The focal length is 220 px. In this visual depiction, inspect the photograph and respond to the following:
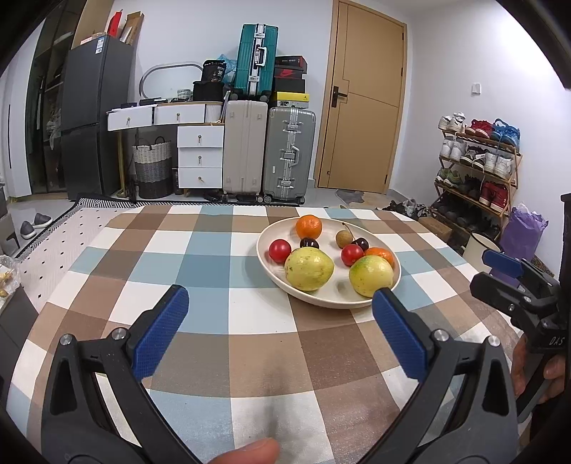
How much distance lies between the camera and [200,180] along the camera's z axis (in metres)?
1.557

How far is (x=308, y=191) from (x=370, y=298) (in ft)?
6.115

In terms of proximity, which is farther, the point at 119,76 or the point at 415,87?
the point at 415,87

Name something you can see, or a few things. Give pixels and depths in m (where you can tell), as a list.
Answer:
- checked tablecloth [214, 271]: 0.260 m
- shoe rack [478, 161]
- door [364, 96]: 1.826 m
- cream plate [282, 277]
- brown longan [343, 238]: 0.324 m
- dark fridge [93, 114]

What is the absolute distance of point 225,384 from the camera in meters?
0.135

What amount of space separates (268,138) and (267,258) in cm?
135.9

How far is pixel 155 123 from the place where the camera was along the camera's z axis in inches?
50.24

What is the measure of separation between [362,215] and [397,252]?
151 millimetres

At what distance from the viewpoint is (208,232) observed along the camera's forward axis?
0.341 metres

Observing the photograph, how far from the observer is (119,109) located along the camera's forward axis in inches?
44.84

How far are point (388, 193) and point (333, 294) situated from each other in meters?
2.474

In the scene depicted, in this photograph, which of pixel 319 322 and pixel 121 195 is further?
pixel 121 195

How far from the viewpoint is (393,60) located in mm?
1629

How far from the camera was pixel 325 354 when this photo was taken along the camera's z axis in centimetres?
17.0

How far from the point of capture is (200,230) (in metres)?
0.343

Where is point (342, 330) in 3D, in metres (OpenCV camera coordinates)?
(0.064, 0.108, 0.197)

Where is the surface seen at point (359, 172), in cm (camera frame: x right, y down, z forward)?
(86.8, -54.8, 220.8)
